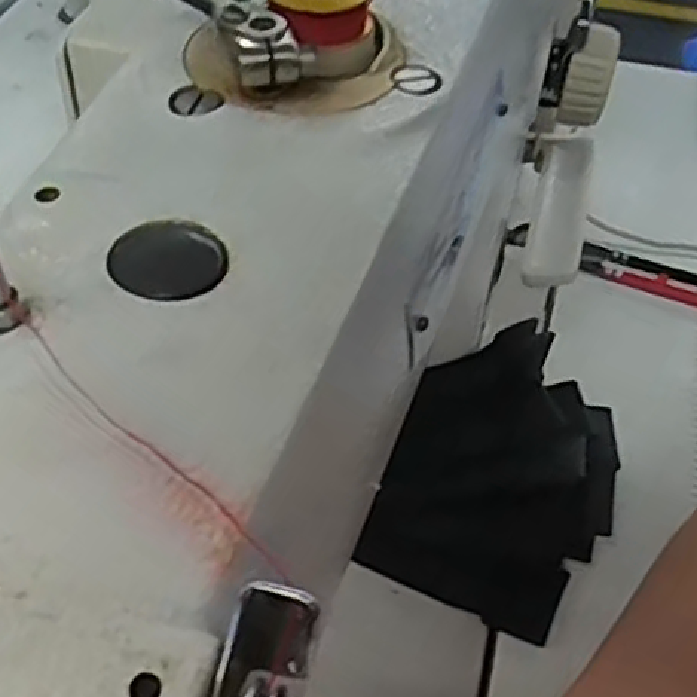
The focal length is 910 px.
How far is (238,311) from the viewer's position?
0.16m

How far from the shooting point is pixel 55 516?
125 millimetres

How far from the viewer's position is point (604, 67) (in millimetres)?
372

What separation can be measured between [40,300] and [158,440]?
3.7cm

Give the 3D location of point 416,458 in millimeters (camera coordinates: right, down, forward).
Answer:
(28, 45, 369)

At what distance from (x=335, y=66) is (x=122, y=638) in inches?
5.36

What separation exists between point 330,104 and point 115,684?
131mm

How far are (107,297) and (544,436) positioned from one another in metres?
0.26

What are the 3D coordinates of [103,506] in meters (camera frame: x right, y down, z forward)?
(-0.035, 0.022, 0.127)

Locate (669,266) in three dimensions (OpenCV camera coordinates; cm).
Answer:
(17.4, -4.4, 49.9)

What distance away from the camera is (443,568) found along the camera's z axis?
0.36 metres

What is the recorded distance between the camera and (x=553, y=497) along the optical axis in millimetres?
351

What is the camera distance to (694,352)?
1.513ft

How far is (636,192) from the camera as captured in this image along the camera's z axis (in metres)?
0.61

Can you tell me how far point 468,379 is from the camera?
39.7cm

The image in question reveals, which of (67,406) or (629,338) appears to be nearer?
(67,406)

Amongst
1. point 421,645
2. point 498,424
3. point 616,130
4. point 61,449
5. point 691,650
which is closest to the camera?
point 61,449

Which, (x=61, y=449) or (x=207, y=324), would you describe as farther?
(x=207, y=324)

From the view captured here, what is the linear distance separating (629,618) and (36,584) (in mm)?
232

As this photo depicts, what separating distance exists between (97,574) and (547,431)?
28.7 centimetres

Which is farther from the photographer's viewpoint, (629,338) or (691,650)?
(629,338)

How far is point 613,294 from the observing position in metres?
0.48

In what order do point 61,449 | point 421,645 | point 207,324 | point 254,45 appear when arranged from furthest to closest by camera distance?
point 421,645, point 254,45, point 207,324, point 61,449
